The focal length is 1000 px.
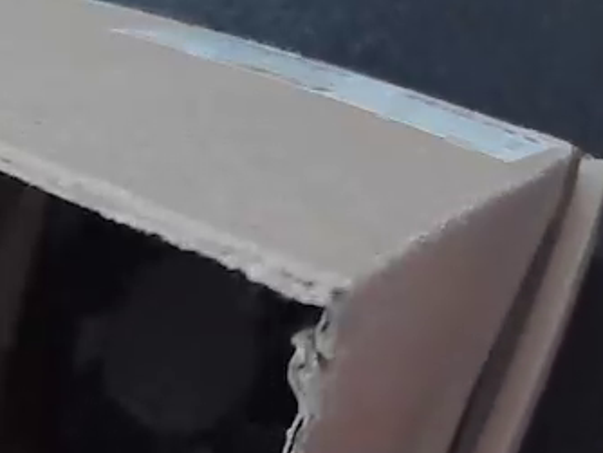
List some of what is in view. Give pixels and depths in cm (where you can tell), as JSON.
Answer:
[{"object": "box", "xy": [181, 240]}, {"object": "fan", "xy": [168, 388], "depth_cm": 26.1}]

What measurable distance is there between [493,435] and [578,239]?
0.123 ft

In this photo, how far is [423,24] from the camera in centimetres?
28.2

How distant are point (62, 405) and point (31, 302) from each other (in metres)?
0.030

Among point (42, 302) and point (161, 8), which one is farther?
point (161, 8)

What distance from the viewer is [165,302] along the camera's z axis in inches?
10.36

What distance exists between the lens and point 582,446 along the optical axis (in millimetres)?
246

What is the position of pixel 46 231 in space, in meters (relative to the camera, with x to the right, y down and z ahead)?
(-0.072, 0.001, 0.275)

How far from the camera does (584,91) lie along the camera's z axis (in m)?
0.266

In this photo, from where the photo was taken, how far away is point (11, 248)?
0.973 feet

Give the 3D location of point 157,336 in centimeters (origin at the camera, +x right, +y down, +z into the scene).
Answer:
(-3.8, 2.9, 26.3)

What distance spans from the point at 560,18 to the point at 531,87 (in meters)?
0.024

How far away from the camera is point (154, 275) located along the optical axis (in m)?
0.265

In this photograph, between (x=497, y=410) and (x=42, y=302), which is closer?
(x=497, y=410)

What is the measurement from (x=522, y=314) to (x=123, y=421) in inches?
5.23

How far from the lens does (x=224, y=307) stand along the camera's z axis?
0.259 m

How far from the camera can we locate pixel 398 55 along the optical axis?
0.282 m
